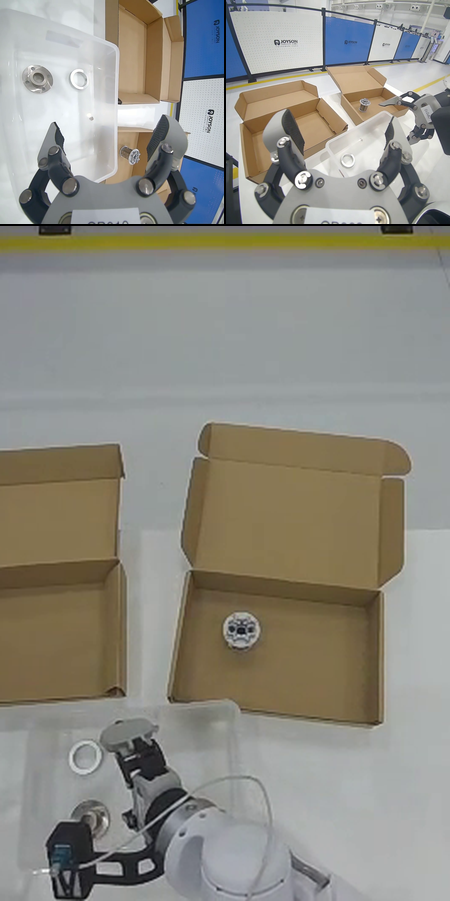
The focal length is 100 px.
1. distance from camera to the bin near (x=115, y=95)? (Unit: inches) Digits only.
9.0
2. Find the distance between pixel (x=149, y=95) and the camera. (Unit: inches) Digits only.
16.2
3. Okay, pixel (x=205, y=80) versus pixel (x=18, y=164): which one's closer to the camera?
pixel (x=18, y=164)
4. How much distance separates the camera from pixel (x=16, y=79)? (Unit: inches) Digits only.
7.6
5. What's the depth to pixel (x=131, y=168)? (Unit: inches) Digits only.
17.3
